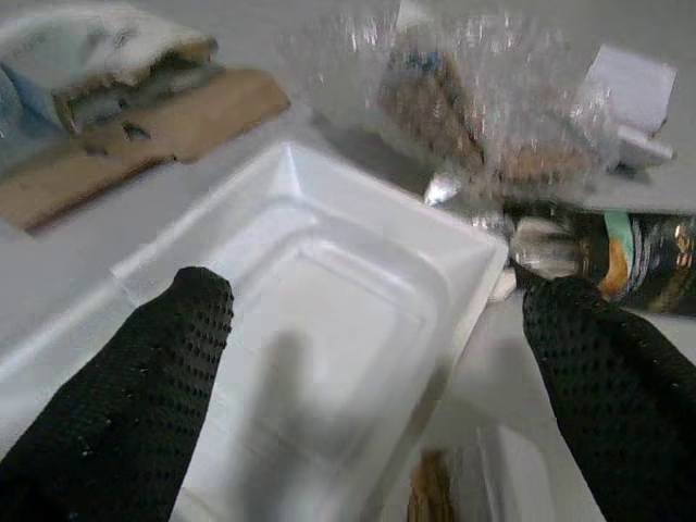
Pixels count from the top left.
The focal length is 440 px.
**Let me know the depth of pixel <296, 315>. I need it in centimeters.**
16.9

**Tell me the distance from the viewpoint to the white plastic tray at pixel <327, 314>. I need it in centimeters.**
17.0

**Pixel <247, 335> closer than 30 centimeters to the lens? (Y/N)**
Y

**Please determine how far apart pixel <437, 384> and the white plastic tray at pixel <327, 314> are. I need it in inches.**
2.3

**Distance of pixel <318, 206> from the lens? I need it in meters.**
0.181

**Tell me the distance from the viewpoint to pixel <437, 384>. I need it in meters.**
0.125

